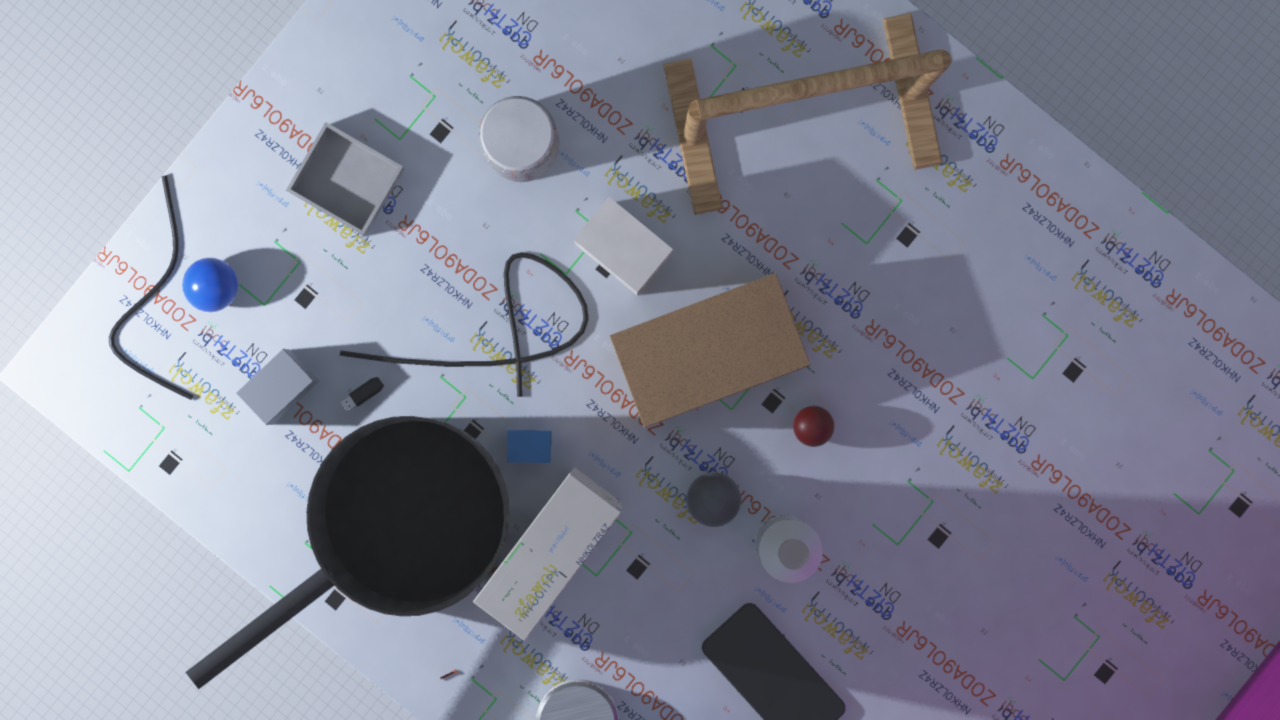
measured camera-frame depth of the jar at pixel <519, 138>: 2.64 m
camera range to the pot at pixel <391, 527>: 2.76 m
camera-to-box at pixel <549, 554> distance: 2.54 m
